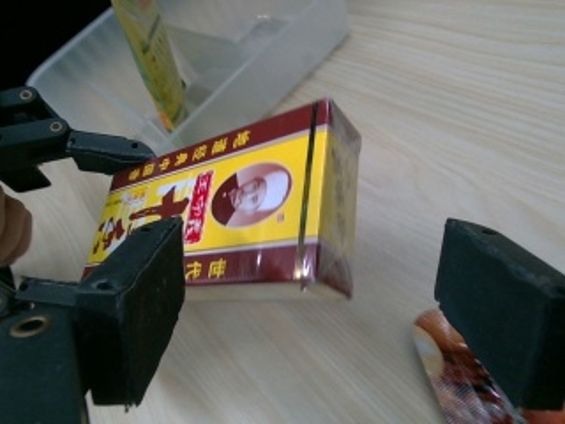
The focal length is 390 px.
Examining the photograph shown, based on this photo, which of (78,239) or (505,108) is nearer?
(505,108)

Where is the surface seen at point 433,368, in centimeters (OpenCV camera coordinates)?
(6.0, 6.3, 15.5)

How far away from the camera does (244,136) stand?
0.445 feet

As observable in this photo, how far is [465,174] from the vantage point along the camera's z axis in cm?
20.9

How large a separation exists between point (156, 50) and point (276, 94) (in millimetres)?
92

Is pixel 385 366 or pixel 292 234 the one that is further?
pixel 385 366

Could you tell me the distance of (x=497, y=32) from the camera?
26.1cm

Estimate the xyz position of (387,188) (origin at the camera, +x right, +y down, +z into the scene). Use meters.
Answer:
(0.060, -0.014, 0.223)

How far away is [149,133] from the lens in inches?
14.22

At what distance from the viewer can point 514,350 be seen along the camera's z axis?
0.073 meters

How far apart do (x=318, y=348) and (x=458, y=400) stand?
0.063m

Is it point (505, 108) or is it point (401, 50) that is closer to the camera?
point (505, 108)

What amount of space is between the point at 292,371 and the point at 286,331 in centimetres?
2.0

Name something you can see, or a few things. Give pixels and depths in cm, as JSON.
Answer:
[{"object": "box", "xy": [253, 212], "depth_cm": 12.0}]

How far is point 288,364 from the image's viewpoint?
0.186 metres

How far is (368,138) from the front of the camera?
0.251 metres

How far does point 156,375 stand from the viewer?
0.211 meters

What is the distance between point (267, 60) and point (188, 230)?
176 mm
